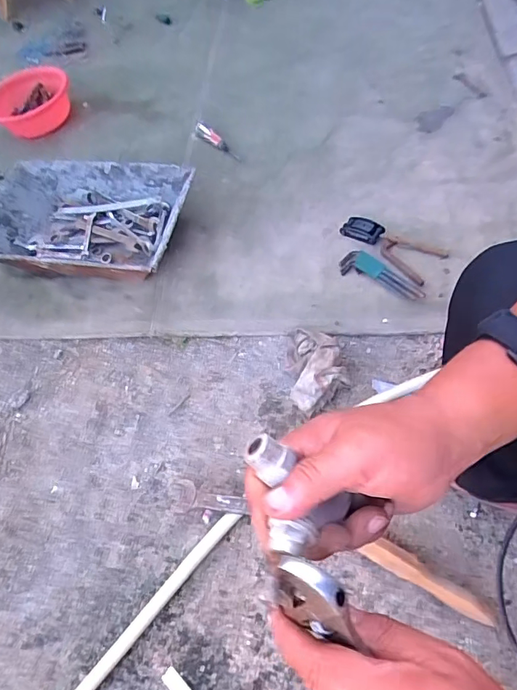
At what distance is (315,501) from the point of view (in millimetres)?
245

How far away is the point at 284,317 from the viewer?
0.909 m

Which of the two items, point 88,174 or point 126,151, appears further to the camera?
point 126,151

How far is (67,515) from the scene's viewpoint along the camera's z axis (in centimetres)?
76.5

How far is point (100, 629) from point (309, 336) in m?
0.587

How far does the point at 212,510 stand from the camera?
0.747m

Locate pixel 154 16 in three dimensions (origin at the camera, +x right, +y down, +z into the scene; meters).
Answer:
(-0.323, -1.019, 1.461)

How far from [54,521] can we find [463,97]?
1301 millimetres

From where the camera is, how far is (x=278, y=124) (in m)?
1.171

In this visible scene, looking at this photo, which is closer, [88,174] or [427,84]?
[88,174]

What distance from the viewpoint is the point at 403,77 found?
1.227 metres

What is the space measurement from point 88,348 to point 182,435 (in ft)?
0.921

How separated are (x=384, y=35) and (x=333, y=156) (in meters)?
0.459

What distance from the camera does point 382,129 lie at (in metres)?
1.175

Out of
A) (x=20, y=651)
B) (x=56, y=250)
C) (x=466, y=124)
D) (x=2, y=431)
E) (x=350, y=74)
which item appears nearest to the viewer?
(x=20, y=651)

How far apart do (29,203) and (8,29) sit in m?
0.873

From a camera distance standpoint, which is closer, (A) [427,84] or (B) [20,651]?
(B) [20,651]

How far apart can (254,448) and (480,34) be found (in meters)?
1.463

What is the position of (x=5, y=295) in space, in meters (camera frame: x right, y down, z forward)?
(-0.556, -0.107, 1.011)

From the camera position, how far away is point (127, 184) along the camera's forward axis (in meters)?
1.056

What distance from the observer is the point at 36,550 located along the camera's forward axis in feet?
2.420

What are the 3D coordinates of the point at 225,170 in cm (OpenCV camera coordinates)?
(-7.9, -41.8, 112.6)

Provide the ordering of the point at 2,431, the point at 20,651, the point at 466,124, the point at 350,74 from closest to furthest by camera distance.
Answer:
the point at 20,651
the point at 2,431
the point at 466,124
the point at 350,74
